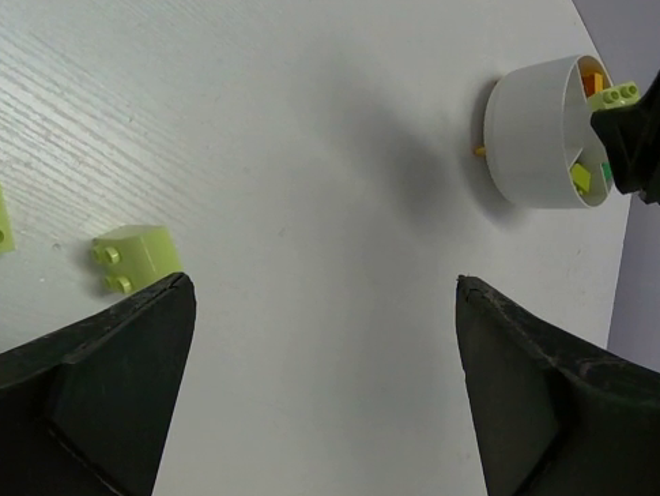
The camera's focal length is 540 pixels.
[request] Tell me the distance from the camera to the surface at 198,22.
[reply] 31.7 centimeters.
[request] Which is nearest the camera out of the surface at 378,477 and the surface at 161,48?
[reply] The surface at 161,48.
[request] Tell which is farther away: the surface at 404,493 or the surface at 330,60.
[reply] The surface at 404,493.
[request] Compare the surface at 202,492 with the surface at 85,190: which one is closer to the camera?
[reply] The surface at 85,190.
